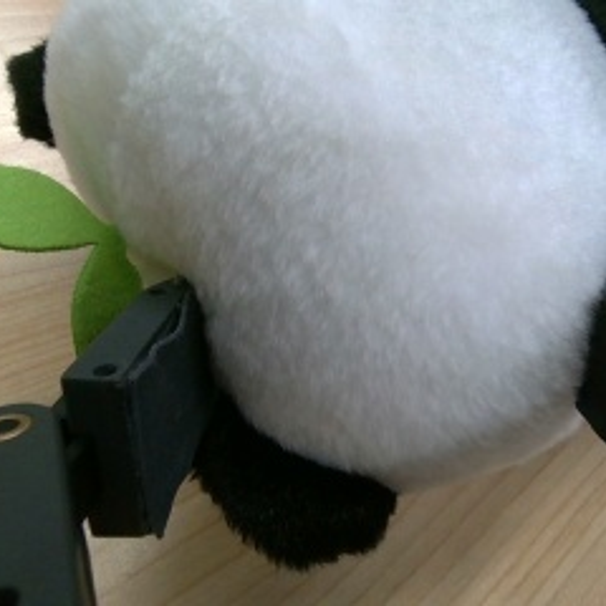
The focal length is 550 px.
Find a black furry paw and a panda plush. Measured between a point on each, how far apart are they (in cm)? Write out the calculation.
Black furry paw: pixel (306, 511), depth ≈ 8.5 cm
Panda plush: pixel (400, 167), depth ≈ 7.8 cm
Gap across the image ≈ 5.3 cm
Depth gap = 8.5 − 7.8 = 0.7 cm
Straight-line distance = √(gap across the image² + depth gap²) = √(5.3² + 0.7²) = 5.3 cm
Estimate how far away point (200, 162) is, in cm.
8.2
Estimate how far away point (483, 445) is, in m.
0.086
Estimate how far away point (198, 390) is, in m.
0.088
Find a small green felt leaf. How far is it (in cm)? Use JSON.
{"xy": [109, 279], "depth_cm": 12.8}
